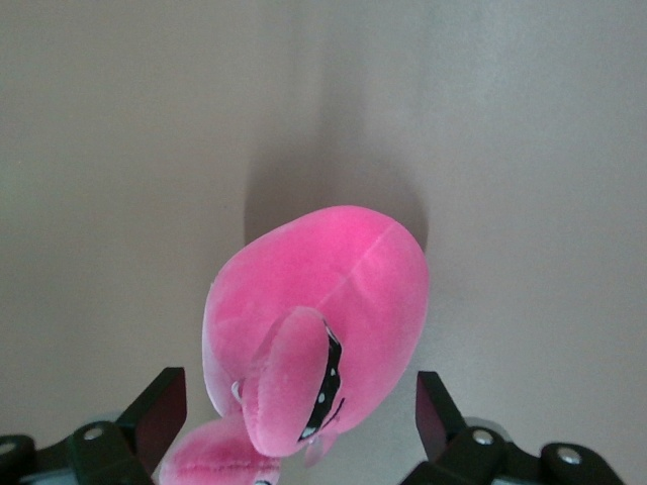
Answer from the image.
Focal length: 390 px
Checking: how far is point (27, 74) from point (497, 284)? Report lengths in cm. 46.3 centimeters
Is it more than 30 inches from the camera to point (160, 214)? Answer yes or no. no
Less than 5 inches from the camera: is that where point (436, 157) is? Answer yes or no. no
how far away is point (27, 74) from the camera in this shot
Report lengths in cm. 36.6 centimeters
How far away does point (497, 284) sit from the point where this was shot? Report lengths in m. 0.309 meters
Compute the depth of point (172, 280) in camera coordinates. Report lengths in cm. 38.6 centimeters
